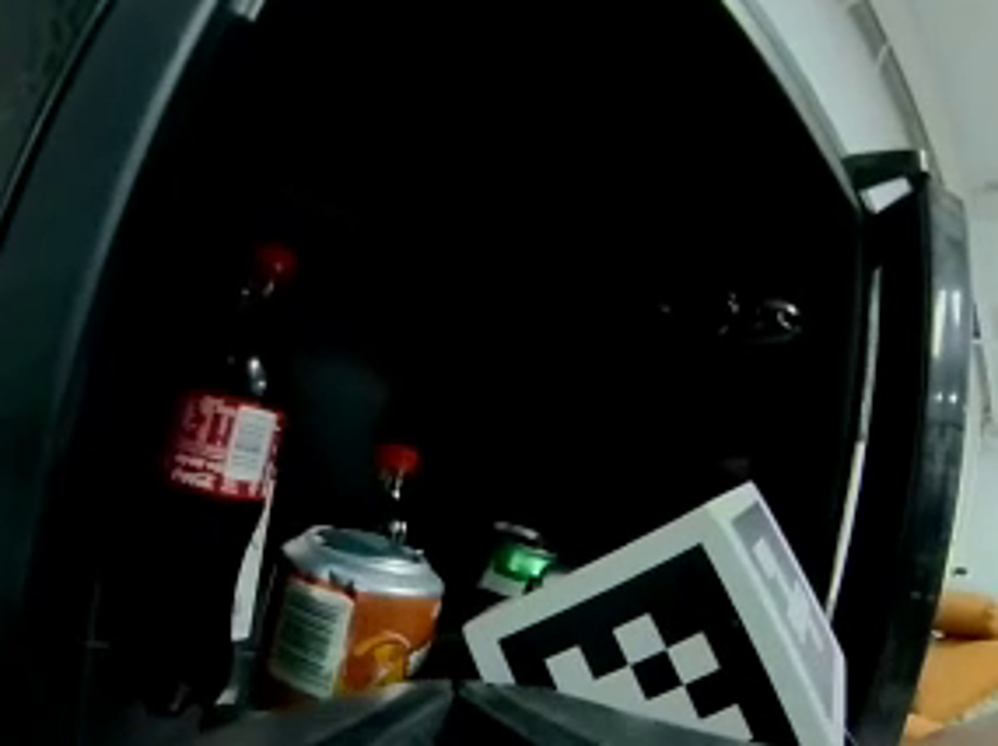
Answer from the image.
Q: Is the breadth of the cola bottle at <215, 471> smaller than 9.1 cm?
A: Yes.
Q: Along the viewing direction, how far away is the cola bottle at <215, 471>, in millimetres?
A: 228
